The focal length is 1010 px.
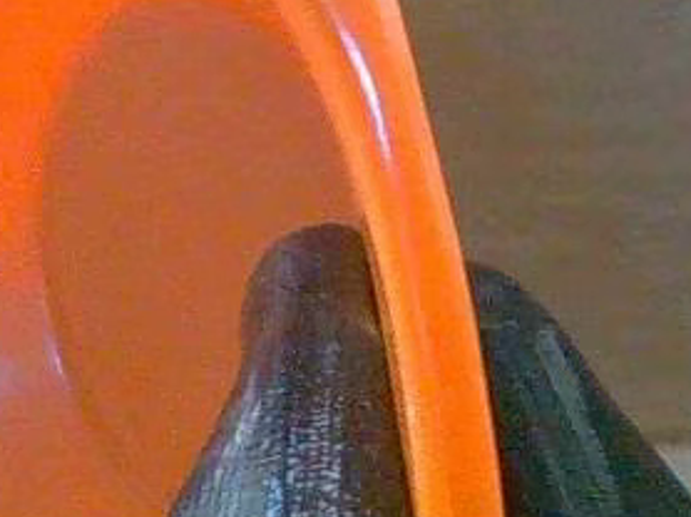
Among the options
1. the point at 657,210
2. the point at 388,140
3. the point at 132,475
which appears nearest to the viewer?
the point at 388,140

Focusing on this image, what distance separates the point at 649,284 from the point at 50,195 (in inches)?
5.67

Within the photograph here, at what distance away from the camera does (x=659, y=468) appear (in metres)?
0.07

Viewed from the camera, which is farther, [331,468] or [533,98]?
[533,98]

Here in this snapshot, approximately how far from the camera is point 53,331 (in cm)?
18.6

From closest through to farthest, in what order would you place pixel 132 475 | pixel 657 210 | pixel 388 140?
1. pixel 388 140
2. pixel 132 475
3. pixel 657 210

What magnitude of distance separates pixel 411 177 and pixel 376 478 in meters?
0.02

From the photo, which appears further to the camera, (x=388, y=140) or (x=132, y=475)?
(x=132, y=475)

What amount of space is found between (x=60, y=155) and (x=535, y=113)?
0.347 feet

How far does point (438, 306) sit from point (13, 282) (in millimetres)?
141

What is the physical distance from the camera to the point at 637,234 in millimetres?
236

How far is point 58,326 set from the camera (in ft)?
0.61

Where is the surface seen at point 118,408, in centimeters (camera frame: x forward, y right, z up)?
(18.1, -4.1, -2.7)

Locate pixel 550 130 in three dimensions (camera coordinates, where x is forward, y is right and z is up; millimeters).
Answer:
(224, 45, 29)

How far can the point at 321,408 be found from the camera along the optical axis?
0.06 m

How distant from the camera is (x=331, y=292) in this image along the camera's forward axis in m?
0.07

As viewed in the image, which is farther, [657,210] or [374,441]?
[657,210]

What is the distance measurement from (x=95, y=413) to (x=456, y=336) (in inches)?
5.37

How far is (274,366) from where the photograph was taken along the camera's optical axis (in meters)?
0.07

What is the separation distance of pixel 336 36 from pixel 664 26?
6.46 inches

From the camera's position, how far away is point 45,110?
16.4 centimetres

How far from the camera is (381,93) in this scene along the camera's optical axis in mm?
60

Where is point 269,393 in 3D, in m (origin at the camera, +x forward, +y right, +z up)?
(0.067, -0.005, -0.009)
